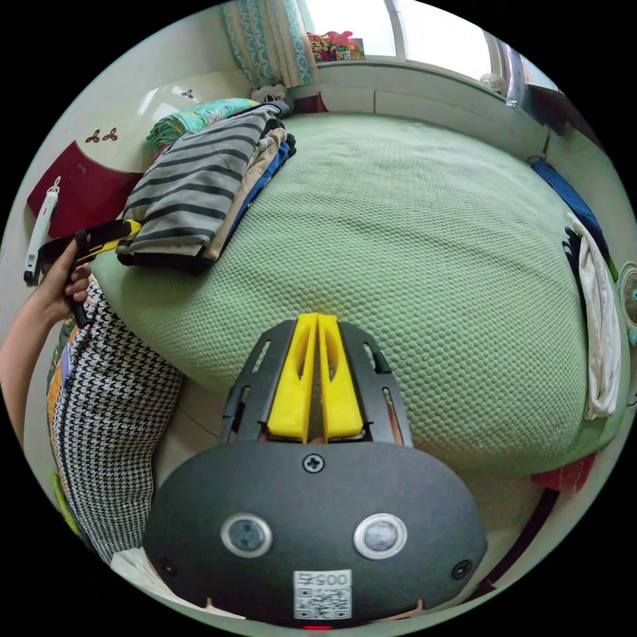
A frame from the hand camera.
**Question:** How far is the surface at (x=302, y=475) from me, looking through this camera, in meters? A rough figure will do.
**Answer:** 0.04 m.

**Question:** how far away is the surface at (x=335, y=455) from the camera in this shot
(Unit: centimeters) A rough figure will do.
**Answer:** 5 cm.

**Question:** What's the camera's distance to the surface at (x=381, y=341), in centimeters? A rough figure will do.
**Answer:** 14 cm.

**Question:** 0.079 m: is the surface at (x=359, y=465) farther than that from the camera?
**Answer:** No.

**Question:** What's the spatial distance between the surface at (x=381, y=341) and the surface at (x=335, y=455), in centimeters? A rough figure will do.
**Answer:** 10 cm.

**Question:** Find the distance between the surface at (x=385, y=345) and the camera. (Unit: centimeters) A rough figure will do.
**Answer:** 14 cm.

